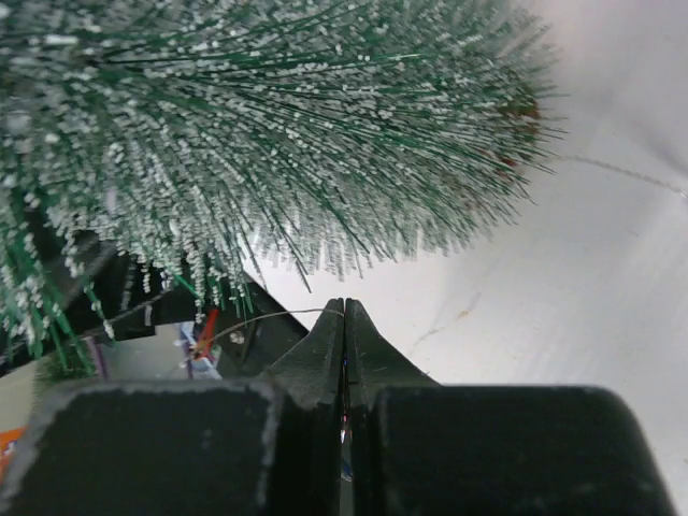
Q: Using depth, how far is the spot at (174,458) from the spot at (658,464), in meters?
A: 0.249 m
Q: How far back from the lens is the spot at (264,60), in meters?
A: 0.117 m
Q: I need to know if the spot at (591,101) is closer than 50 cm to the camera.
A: yes
